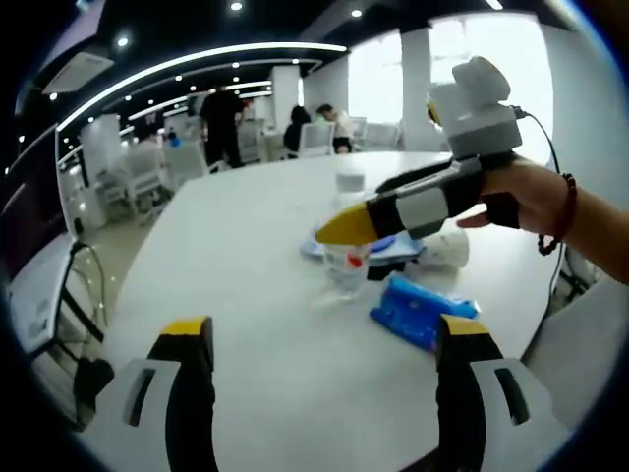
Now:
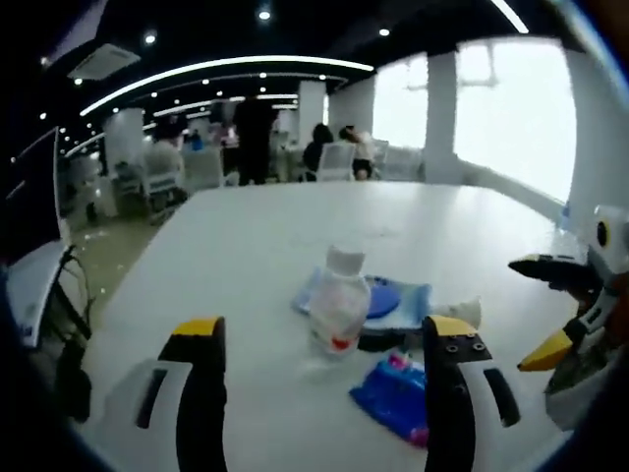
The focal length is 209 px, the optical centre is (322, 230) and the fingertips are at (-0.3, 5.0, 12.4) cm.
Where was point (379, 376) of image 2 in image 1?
[392, 292]
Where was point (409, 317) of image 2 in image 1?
[406, 247]
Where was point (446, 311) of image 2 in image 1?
[438, 240]
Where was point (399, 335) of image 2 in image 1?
[400, 263]
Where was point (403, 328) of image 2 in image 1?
[402, 255]
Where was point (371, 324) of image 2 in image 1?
[376, 255]
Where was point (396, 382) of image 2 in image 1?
[408, 295]
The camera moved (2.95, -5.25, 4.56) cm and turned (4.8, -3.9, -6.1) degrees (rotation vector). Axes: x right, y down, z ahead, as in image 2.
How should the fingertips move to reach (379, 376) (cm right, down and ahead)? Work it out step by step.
Match in image 1: (392, 292)
Lens distortion: too large to triangulate
Estimated depth ≈ 18.4 cm
Right of the camera ≈ 6.4 cm
Down from the camera ≈ 16.1 cm
From the fingertips = (right, down, depth) − fingertips = (6.4, 16.1, 18.4) − (-0.3, 5.0, 12.4) = (6.7, 11.1, 6.0) cm
Between the fingers? no
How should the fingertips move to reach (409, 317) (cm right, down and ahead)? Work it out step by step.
Match in image 1: (406, 247)
Lens distortion: too large to triangulate
Estimated depth ≈ 25.8 cm
Right of the camera ≈ 12.2 cm
Down from the camera ≈ 12.2 cm
From the fingertips = (right, down, depth) − fingertips = (12.2, 12.2, 25.8) − (-0.3, 5.0, 12.4) = (12.5, 7.2, 13.4) cm
Between the fingers? no
